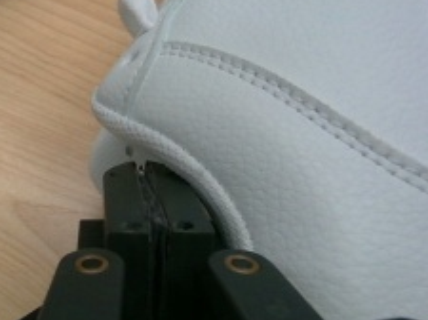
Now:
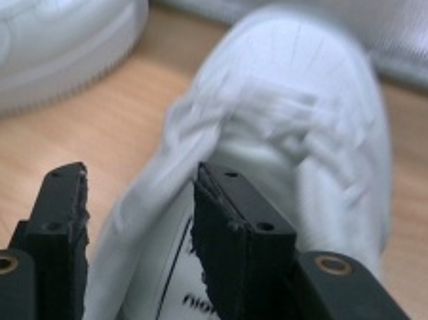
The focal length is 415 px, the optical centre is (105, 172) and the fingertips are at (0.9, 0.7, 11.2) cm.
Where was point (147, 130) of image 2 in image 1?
[84, 41]
